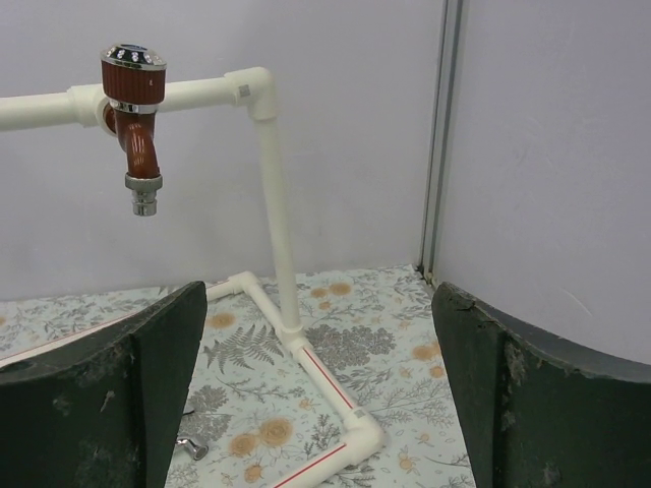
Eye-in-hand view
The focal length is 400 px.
Camera distance of the surface at column 360, row 126 (centimeters)?
Around 67.7 centimetres.
Estimate the distance that separates the surface at column 600, row 261 and the surface at column 581, row 117. (in centimeters)
Around 14.8 centimetres.
The surface at column 600, row 261 or the surface at column 89, row 459, farther from camera?
The surface at column 600, row 261.
